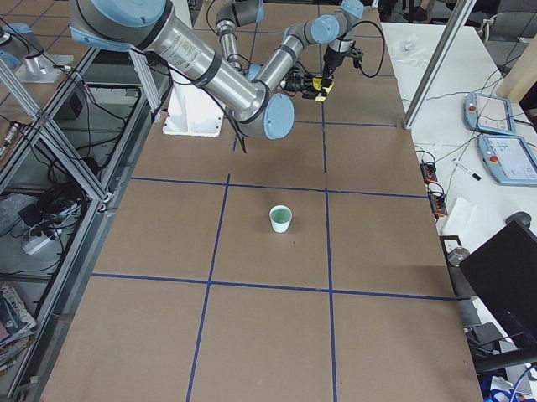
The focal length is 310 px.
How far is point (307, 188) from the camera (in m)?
1.24
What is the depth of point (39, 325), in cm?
161.9
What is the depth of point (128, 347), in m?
0.91
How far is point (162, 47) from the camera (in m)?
0.63
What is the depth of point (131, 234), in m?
1.12
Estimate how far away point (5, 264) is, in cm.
181.2
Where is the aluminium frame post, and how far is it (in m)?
(460, 13), 1.017 m
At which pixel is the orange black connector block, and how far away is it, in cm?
(436, 194), 129.5 cm
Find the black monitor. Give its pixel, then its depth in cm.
(503, 269), 82.3 cm
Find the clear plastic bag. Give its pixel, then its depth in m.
(406, 49), 1.961 m
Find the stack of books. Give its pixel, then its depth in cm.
(18, 324), 152.4 cm
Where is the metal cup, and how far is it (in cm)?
(457, 254), 109.6 cm
